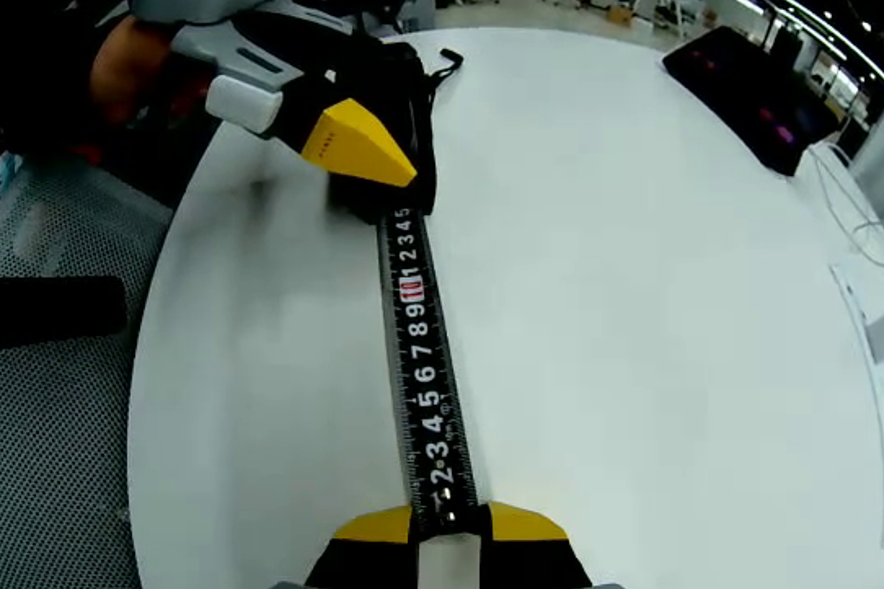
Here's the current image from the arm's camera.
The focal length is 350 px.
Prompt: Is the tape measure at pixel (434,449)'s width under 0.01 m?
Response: nope

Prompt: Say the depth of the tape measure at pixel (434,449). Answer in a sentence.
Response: The tape measure at pixel (434,449) is at a depth of 12 cm.

